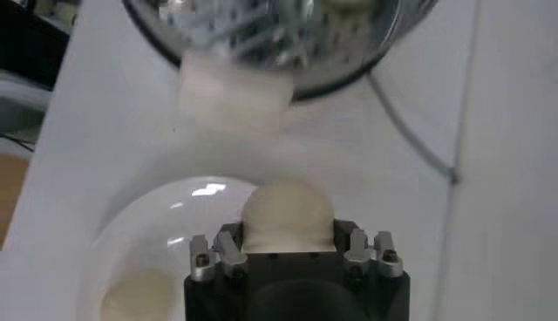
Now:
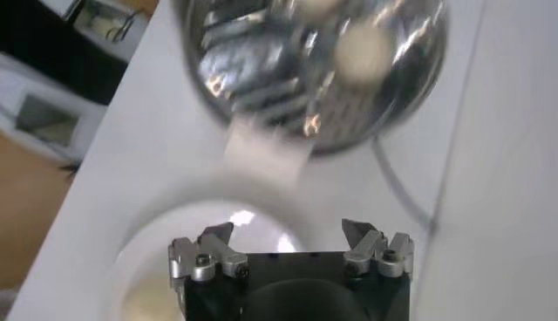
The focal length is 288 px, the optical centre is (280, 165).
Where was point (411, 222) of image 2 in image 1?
[428, 173]
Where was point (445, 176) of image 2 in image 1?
[462, 116]
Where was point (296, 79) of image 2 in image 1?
[268, 6]
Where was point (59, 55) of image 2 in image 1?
[16, 44]
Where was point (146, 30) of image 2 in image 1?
out of view
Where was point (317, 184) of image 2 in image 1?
[315, 142]
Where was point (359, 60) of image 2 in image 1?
out of view
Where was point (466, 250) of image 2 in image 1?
[494, 197]
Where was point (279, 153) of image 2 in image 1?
[252, 91]
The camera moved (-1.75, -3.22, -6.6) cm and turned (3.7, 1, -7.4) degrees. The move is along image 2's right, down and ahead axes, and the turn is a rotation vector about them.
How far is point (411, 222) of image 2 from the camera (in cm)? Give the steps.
Match in image 1: (428, 173)
Lens distortion: small
Corrected for the turn = (428, 173) rotated by (-3.7, -1, 7.4) degrees = (419, 210)
Shift in y = 210 - 222 = -12 px
Pixels from centre = 210 - 165 = 45 px
Depth = (focal length * move down - pixels from centre * move ahead) / shift = (288 * (-3.22) - 45 * (-6.6)) / (-12) = (-927.36 - (-297)) / (-12) = -630.36 / (-12) = 52.5 cm
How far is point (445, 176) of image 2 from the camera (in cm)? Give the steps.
Match in image 1: (462, 116)
Lens distortion: small
Corrected for the turn = (462, 116) rotated by (-3.7, -1, 7.4) degrees = (457, 158)
Shift in y = 158 - 176 = -18 px
Pixels from centre = 158 - 165 = -7 px
Depth = (focal length * move down - pixels from centre * move ahead) / shift = (288 * (-3.22) - (-7) * (-6.6)) / (-18) = (-927.36 - 46.2) / (-18) = -973.56 / (-18) = 54.1 cm
